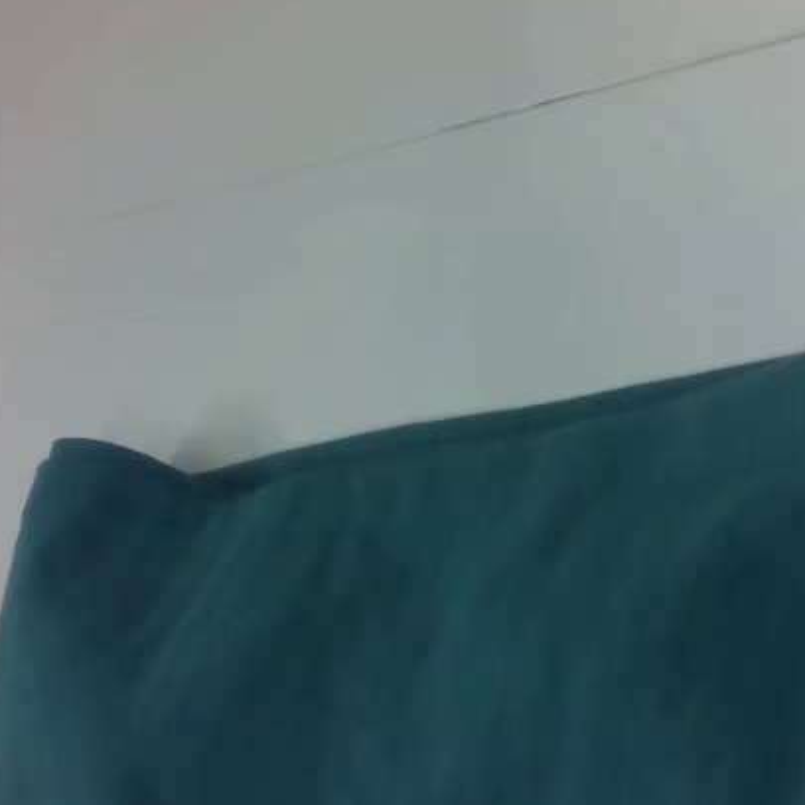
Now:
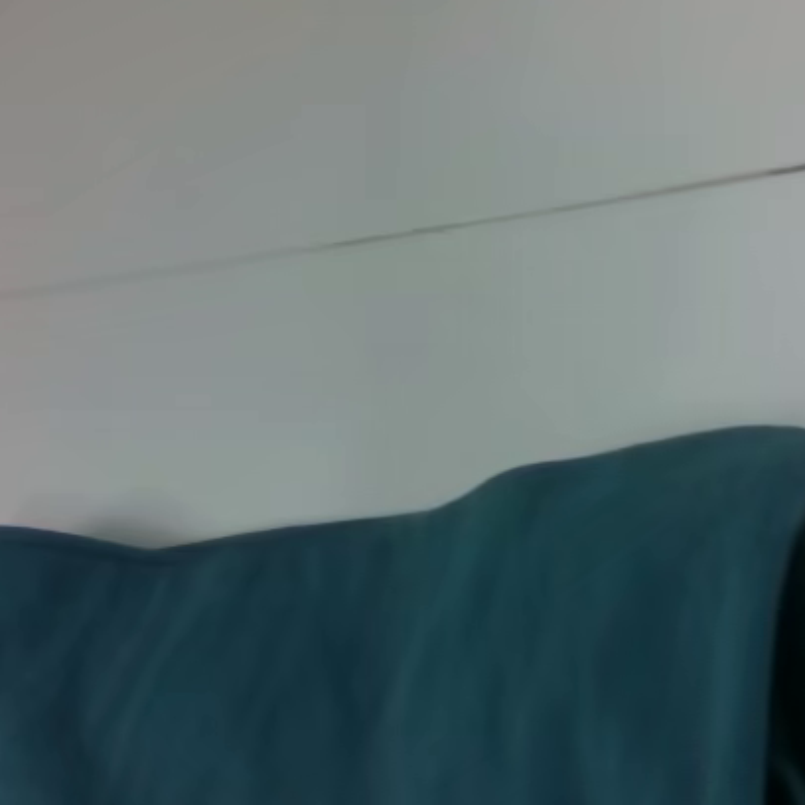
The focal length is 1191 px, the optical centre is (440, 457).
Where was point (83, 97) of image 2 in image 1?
[188, 8]
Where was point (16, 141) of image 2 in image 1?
[124, 59]
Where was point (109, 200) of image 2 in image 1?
[221, 108]
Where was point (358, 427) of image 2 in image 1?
[498, 312]
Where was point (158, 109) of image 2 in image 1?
[265, 11]
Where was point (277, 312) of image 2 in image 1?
[403, 203]
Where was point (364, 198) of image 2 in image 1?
[488, 76]
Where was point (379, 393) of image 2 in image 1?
[519, 276]
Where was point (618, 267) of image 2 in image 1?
[776, 117]
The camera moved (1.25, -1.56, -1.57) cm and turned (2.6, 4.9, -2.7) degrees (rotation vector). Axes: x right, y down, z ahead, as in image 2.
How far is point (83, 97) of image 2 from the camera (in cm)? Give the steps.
Match in image 1: (188, 8)
Lens distortion: small
Corrected for the turn = (188, 8) rotated by (-2.6, -4.9, 2.7) degrees = (105, 46)
Shift in y = 46 - 97 = -51 px
Pixels from centre = 46 - 457 = -411 px
Depth = (focal length * move down - pixels from centre * move ahead) / shift = (1191 * (-1.56) - (-411) * (-1.57)) / (-51) = (-1857.96 - 645.27) / (-51) = -2503.23 / (-51) = 49.1 cm
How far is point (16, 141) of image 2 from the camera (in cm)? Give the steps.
Match in image 1: (124, 59)
Lens distortion: small
Corrected for the turn = (124, 59) rotated by (-2.6, -4.9, 2.7) degrees = (36, 92)
Shift in y = 92 - 141 = -49 px
Pixels from centre = 92 - 457 = -365 px
Depth = (focal length * move down - pixels from centre * move ahead) / shift = (1191 * (-1.56) - (-365) * (-1.57)) / (-49) = (-1857.96 - 573.05) / (-49) = -2431.01 / (-49) = 49.6 cm
